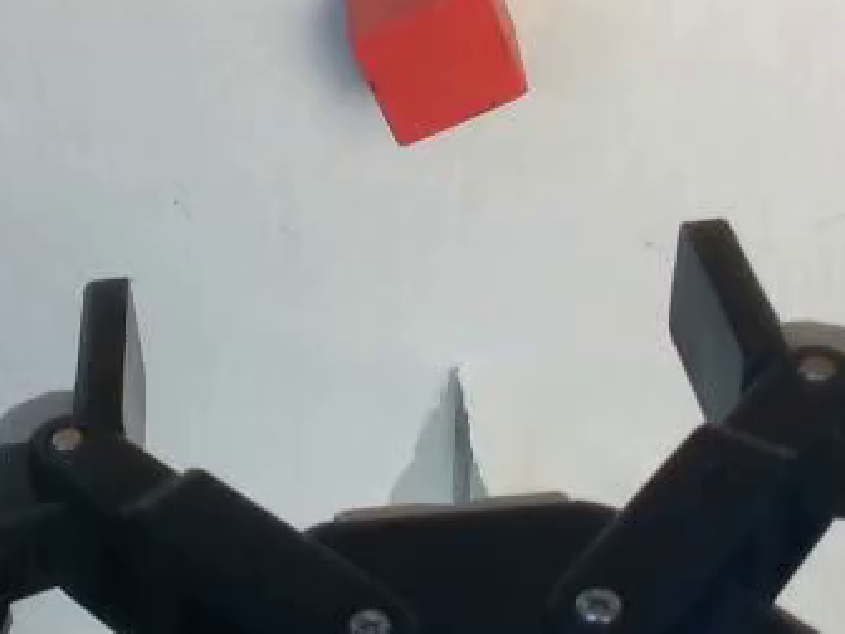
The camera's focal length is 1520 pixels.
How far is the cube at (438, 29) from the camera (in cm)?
50.4
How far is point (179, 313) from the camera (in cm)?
68.1
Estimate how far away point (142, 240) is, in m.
0.65
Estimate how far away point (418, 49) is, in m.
0.53
